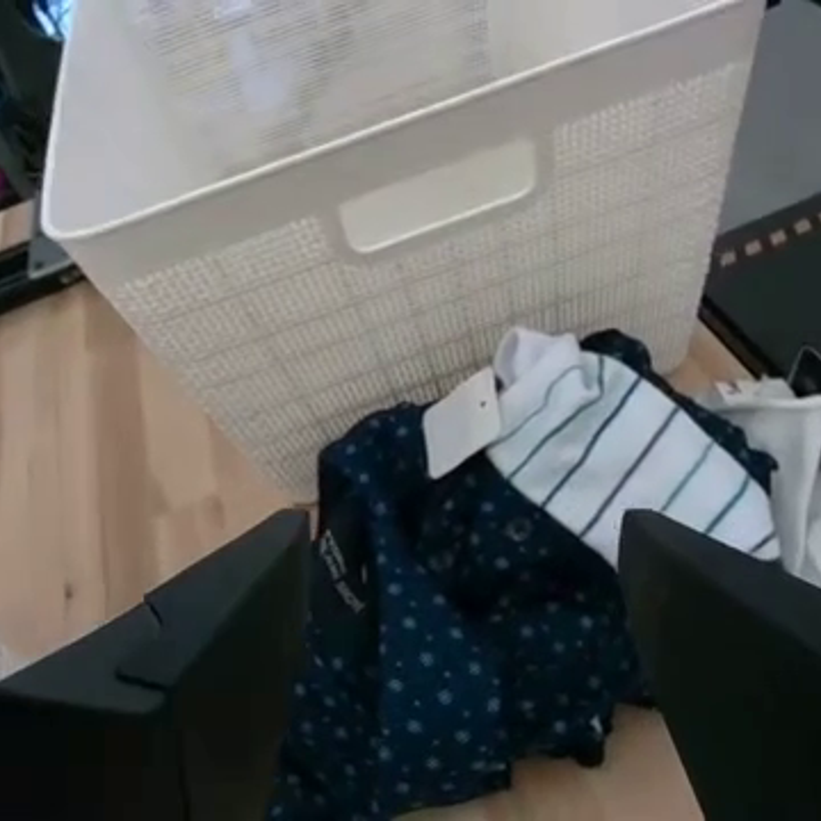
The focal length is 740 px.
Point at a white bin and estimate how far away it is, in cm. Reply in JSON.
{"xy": [322, 277], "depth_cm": 31.7}
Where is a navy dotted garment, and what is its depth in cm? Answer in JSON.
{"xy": [470, 673], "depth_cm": 29.3}
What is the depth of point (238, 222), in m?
0.288
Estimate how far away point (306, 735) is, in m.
0.325
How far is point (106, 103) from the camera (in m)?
0.429
